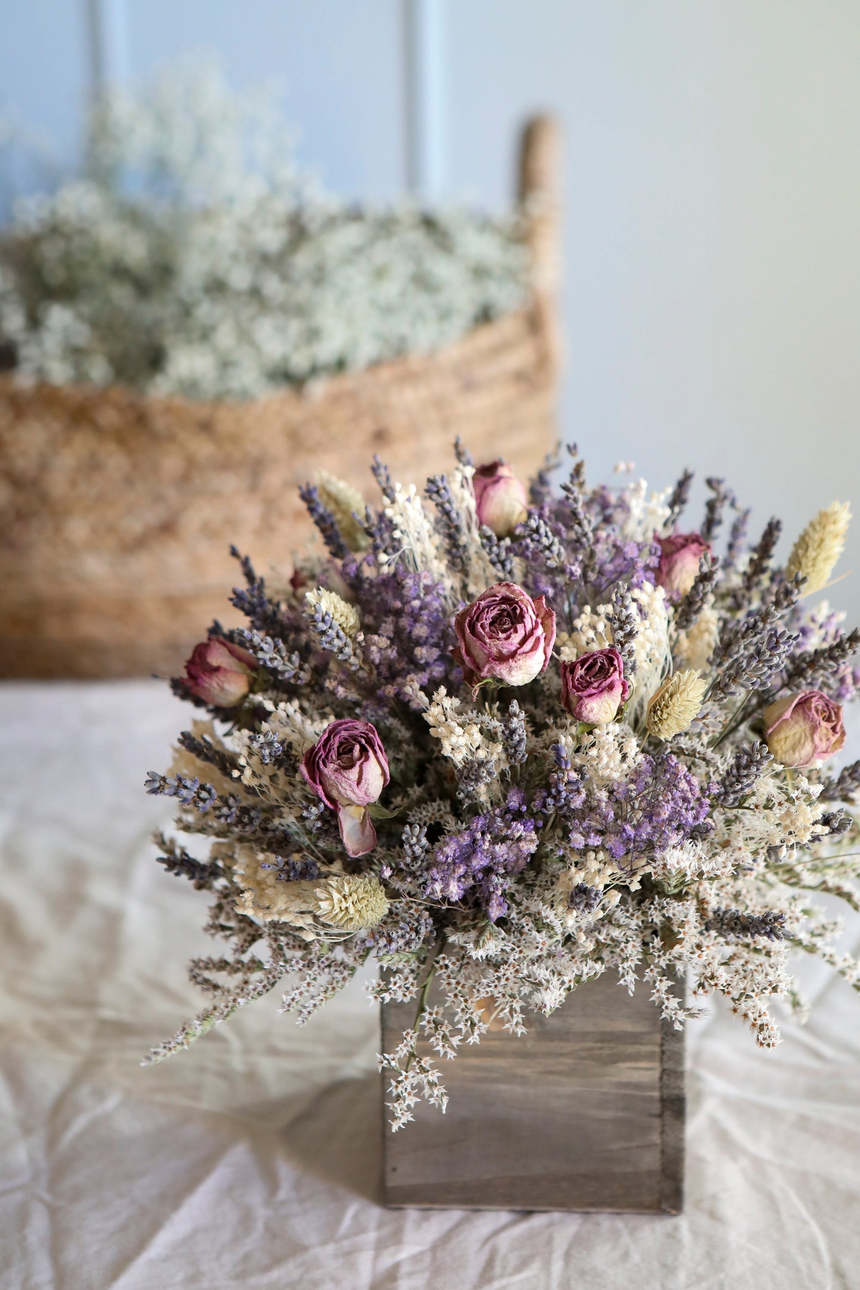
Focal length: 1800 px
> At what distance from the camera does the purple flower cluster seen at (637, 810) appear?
68.7 centimetres
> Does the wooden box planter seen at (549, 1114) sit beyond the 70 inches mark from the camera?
no
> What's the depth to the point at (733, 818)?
72.4 centimetres
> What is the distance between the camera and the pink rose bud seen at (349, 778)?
67.0 centimetres
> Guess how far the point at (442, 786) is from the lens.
73.9 centimetres
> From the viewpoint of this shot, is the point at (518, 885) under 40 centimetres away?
no
